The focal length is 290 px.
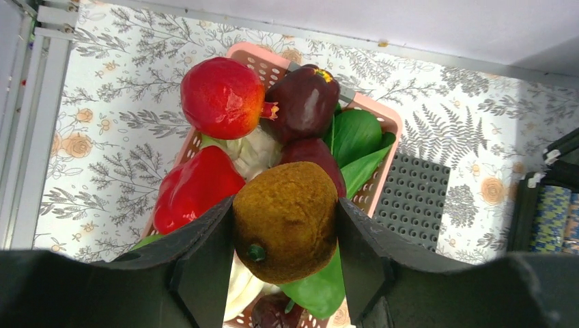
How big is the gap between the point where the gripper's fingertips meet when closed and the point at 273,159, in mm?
164

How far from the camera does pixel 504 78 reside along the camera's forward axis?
45.3 cm

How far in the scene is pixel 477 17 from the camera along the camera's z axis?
36.1cm

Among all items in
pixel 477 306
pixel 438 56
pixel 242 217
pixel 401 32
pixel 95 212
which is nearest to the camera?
pixel 477 306

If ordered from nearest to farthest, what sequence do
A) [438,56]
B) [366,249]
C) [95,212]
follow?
[366,249] → [95,212] → [438,56]

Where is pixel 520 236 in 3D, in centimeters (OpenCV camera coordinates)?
(32.0, 9.6, 40.5)

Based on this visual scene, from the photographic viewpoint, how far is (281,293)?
0.314 metres

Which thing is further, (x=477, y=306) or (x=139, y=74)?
(x=139, y=74)

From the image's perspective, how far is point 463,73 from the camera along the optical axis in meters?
0.443

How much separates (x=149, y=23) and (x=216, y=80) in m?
0.228

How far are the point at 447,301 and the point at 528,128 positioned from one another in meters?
0.533

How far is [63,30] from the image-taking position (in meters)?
0.372

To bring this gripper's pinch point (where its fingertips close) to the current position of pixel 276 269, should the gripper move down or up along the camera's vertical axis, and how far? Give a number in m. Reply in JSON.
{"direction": "down", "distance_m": 0.023}

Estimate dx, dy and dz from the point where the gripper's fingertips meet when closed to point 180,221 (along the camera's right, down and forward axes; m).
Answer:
(-0.079, 0.021, 0.066)

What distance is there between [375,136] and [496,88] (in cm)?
26.2

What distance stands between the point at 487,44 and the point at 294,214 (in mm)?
453

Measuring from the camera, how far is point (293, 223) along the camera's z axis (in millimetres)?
119

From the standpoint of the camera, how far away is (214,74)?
0.235 m

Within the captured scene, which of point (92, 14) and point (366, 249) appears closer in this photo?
point (366, 249)

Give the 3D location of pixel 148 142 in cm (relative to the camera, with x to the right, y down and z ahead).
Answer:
(-17.9, -3.1, 36.8)

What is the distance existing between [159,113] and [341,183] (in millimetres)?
255

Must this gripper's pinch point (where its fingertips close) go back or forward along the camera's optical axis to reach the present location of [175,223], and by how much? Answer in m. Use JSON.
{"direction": "forward", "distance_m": 0.067}

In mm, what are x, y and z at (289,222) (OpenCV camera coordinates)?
(-1, 22, 119)

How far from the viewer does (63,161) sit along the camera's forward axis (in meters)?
0.352

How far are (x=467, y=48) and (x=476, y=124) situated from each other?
0.114 m

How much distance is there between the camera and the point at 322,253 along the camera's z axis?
0.410 feet
